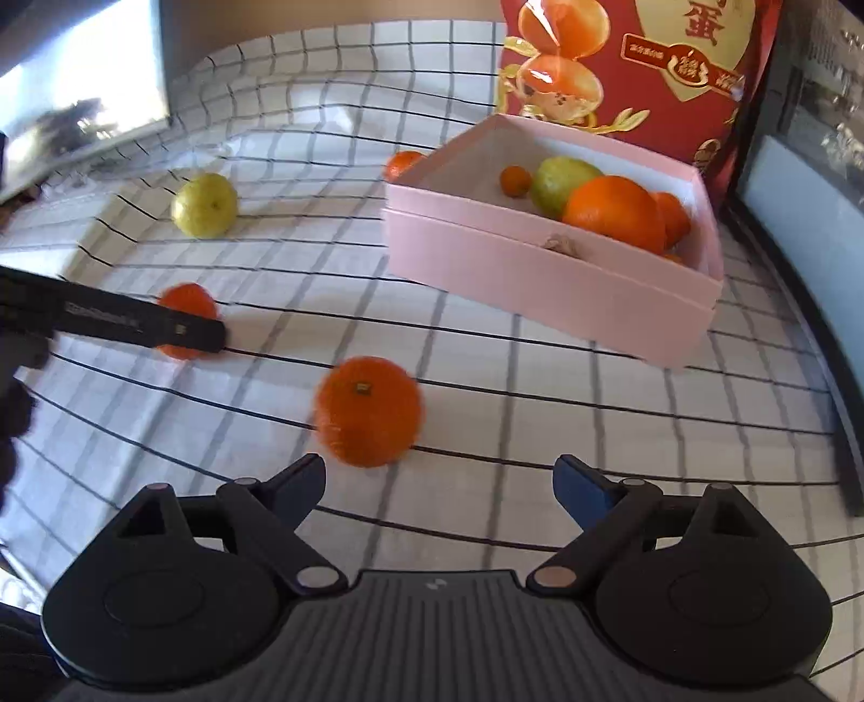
Question: Suppose a toy car drives from the yellow-green fruit at 205,203 straight to the photo's right side. Does it have to cross the middle of the photo?
Answer: yes

Question: If the photo is cropped starting at the upper edge, would the large orange at 367,403 be removed before the yellow-green fruit at 205,203?
Answer: no

Question: If the large orange at 367,403 were turned to face the yellow-green fruit at 205,203, would it be facing to the left or right in the photo?
Answer: left

